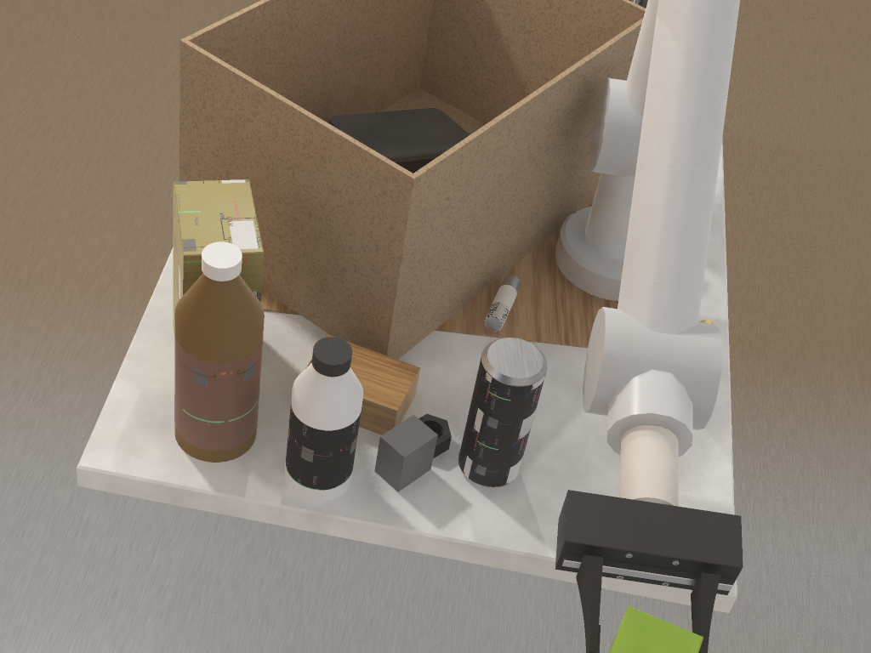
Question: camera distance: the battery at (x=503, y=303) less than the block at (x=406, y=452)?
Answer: No

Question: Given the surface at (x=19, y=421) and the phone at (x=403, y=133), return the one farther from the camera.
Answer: surface at (x=19, y=421)

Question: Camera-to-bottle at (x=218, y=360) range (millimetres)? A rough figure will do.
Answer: 1044

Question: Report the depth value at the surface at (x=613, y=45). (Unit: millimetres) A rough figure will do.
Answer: 1267

